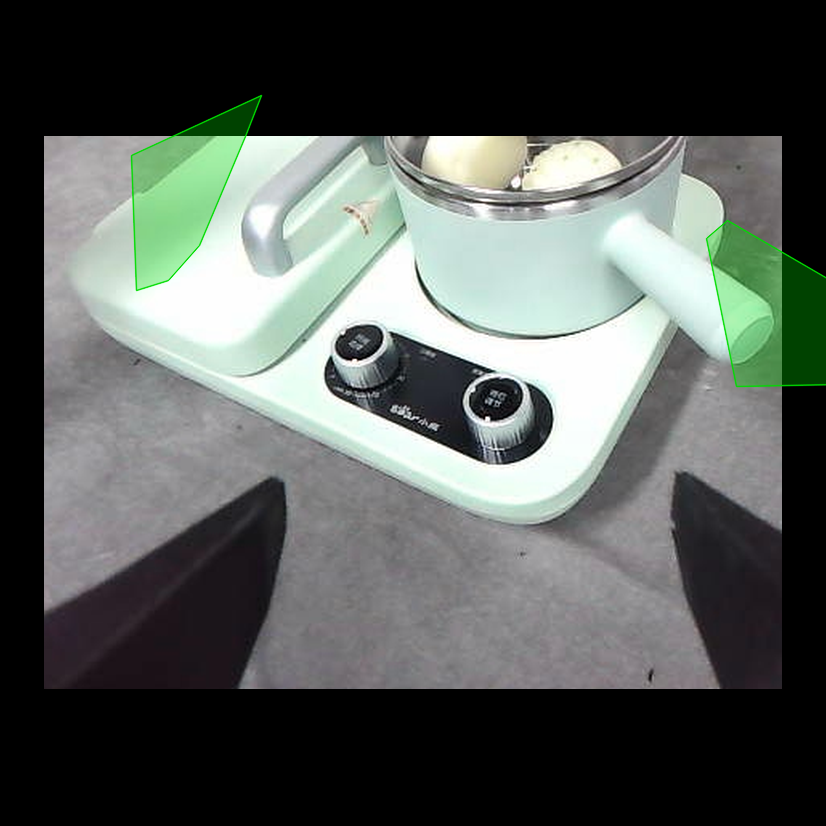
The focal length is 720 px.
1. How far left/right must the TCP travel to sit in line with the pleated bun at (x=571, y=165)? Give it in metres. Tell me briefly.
Roughly 0.051 m to the right for the pleated bun at (x=571, y=165).
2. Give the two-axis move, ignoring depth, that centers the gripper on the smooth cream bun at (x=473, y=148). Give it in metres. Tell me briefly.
Adjust 0.002 m to the left and 0.019 m up.
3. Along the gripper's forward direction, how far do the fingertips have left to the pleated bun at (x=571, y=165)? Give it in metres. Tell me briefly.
Approximately 0.288 m.
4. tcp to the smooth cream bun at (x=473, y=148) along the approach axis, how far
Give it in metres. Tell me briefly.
Around 0.309 m forward.
